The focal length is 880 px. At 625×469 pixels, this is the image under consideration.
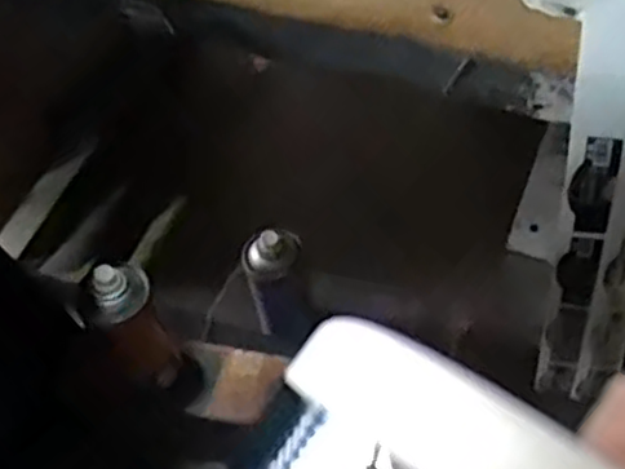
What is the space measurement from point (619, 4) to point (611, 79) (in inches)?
1.79

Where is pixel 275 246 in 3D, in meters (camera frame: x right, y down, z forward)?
(-0.035, 0.012, 0.909)

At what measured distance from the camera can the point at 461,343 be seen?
3.350 feet

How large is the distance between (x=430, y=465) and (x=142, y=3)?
45.7 centimetres

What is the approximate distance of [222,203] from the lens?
1.29 m

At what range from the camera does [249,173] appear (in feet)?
4.14

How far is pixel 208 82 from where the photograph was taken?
119.8 centimetres

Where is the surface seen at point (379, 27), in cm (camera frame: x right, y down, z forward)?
(4.1, -12.3, 53.2)

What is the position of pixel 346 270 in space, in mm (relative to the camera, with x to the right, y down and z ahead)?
(51, 52, 1271)

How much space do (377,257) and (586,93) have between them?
757mm

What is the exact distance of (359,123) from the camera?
3.826 feet

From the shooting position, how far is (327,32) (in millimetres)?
555

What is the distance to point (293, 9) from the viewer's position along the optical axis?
54.4cm

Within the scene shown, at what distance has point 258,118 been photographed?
3.983ft

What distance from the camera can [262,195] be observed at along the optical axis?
1.27 meters

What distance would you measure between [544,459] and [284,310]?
800 millimetres

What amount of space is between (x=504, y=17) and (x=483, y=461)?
1.253 feet
